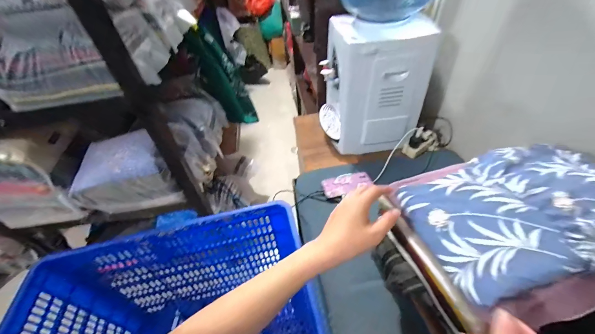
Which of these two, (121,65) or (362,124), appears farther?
(362,124)

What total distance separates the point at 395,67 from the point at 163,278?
94.0 cm

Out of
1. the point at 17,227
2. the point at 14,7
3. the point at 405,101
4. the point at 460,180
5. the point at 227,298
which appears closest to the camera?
the point at 227,298

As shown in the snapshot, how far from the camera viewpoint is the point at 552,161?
0.437 m

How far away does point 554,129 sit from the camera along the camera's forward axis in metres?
0.595

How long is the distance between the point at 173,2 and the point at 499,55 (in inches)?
45.56

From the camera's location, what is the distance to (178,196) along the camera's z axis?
1044mm

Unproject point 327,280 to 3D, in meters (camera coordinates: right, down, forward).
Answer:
(0.077, 0.287, 0.635)

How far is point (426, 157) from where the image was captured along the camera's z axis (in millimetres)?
952

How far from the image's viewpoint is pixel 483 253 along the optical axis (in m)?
0.343

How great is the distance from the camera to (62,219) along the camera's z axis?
3.421ft

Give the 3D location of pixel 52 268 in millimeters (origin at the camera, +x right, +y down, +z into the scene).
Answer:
(-558, 232, 576)

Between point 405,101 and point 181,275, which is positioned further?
point 405,101

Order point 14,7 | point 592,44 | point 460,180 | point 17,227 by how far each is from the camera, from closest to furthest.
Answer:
point 460,180
point 592,44
point 14,7
point 17,227

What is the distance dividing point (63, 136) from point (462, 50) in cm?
142.0

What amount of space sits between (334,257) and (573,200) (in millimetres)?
355

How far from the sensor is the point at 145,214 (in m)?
1.518

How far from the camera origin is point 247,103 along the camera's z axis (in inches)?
53.18

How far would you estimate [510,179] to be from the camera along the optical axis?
404 mm

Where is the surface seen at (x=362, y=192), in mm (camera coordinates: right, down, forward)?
(98, 38, 377)

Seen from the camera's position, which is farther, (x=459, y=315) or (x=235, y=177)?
(x=235, y=177)

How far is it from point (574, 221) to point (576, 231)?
0.014 m

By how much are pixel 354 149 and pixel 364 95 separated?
21.6 centimetres
